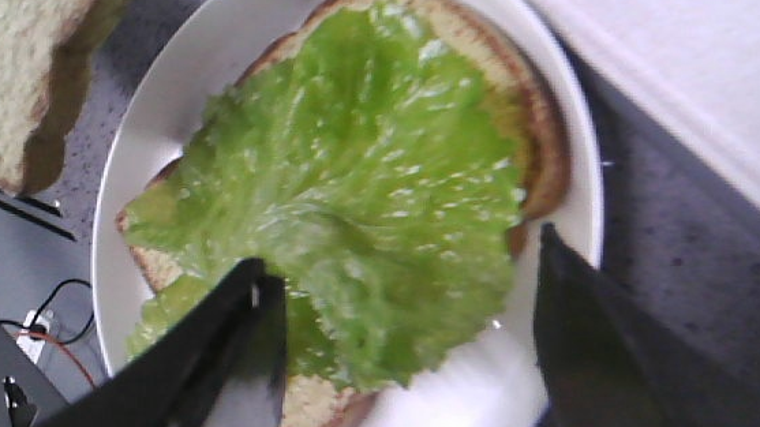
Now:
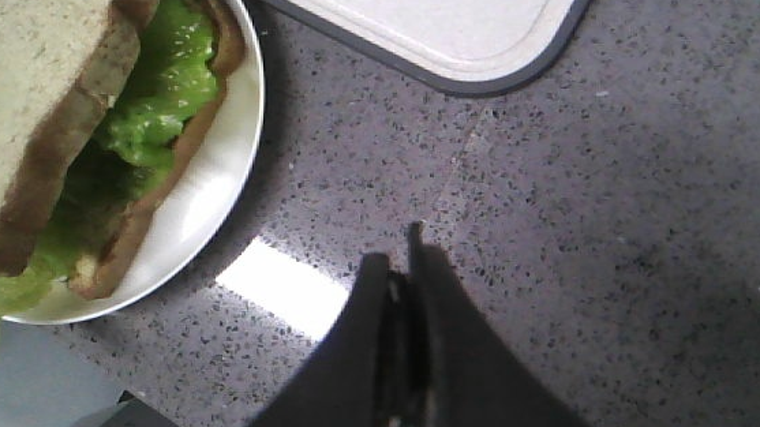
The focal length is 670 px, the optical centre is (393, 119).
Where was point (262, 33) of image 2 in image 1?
[606, 163]
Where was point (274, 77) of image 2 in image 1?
[610, 245]
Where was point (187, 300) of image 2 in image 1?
out of view
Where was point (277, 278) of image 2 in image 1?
out of view
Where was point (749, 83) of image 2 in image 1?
out of view
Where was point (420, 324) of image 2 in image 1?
on the gripper
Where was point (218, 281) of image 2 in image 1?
out of view
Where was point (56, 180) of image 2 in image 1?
hidden
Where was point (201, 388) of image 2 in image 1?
out of view
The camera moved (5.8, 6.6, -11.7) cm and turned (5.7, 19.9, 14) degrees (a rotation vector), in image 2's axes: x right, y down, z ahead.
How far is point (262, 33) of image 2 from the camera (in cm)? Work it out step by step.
Same point in image 1: (606, 163)
Lens distortion: small
Without the rotation = (606, 163) rotated by (-5.7, -19.9, -14) degrees = (381, 204)
Parallax in y = 204 - 33 = 171 px
Pixels from centre = 204 - 119 = 85 px
Depth = (focal length * move down - pixels from centre * move ahead) / parallax = (670 * 6.6 - 85 * (-11.7)) / 171 = (4422 - (-994.5)) / 171 = 5416.5 / 171 = 31.7 cm
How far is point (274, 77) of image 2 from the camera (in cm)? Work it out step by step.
Same point in image 1: (610, 245)
Lens distortion: small
Without the rotation = (610, 245) rotated by (-5.7, -19.9, -14) degrees = (405, 279)
Parallax in y = 279 - 77 = 202 px
Pixels from centre = 279 - 119 = 160 px
Depth = (focal length * move down - pixels from centre * move ahead) / parallax = (670 * 6.6 - 160 * (-11.7)) / 202 = (4422 - (-1872)) / 202 = 6294 / 202 = 31.2 cm
